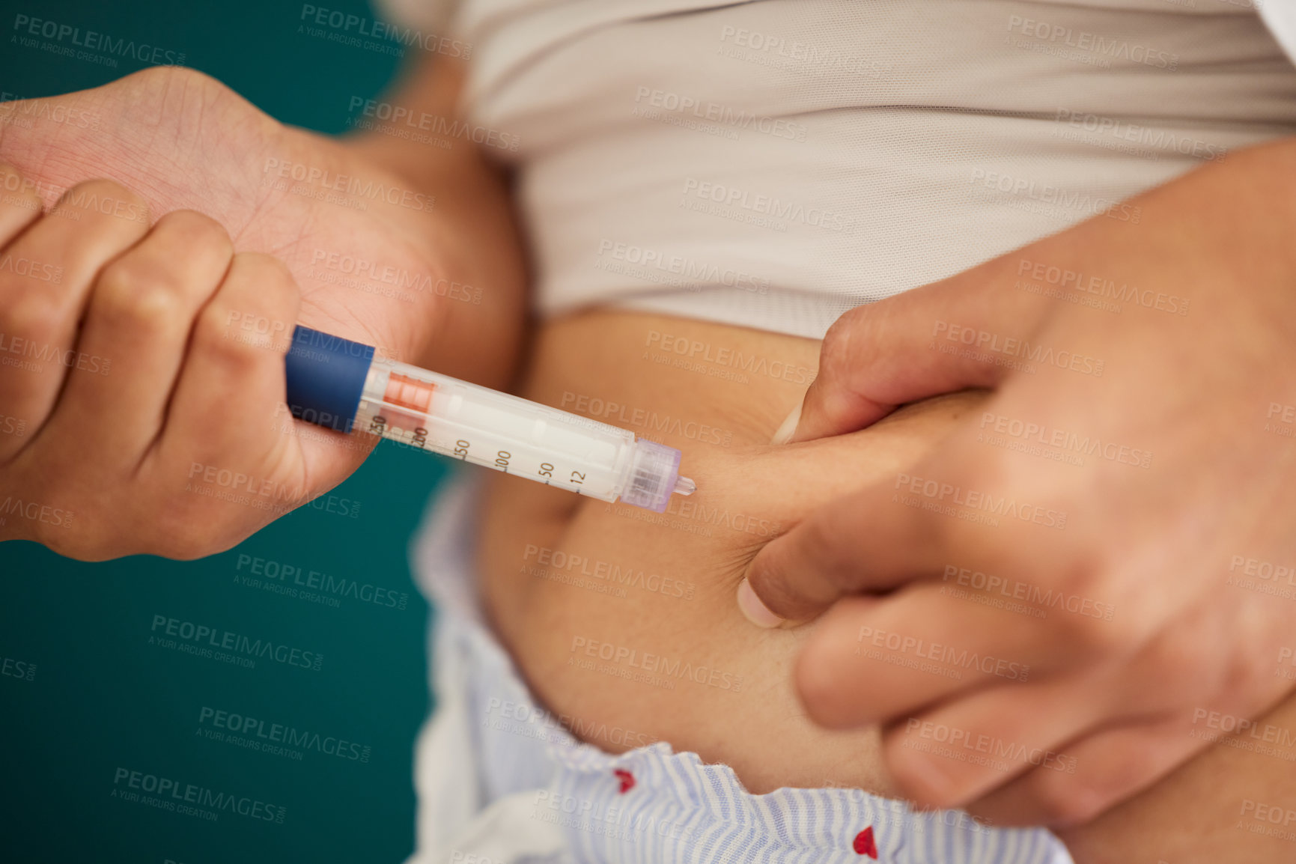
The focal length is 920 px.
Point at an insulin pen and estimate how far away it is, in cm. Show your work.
Pixel: (475, 424)
Edge pixels: (284, 361), (692, 490)
Span in pixels = √((692 − 284)² + (490 − 361)²) = 428 px
Real span ≈ 7.2 cm
Depth = focal length × real span / span in pixels = 920 × 7.2 / 428 = 15.5 cm
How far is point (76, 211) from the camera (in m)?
0.142
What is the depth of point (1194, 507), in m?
0.119
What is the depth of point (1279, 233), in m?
0.120
